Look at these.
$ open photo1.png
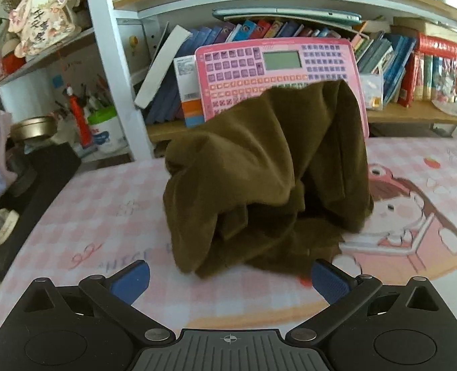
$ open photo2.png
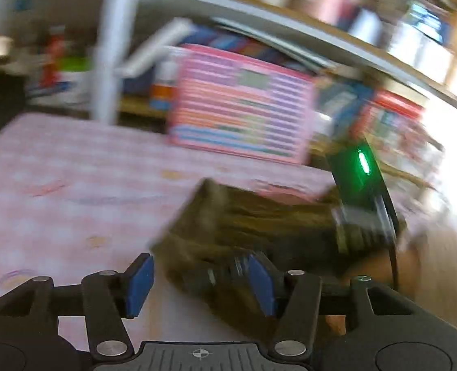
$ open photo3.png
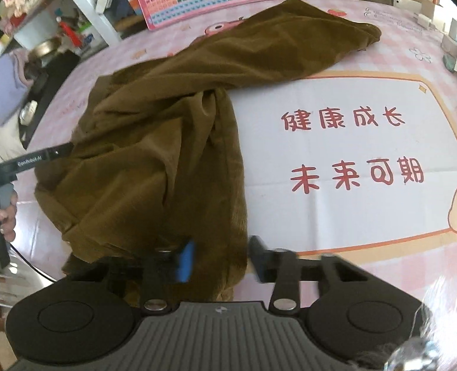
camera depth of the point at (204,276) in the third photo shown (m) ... 0.13
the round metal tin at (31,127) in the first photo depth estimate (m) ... 0.46
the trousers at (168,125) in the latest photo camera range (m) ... 0.18
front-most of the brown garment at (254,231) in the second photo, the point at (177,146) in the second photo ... brown garment at (254,231) in the second photo
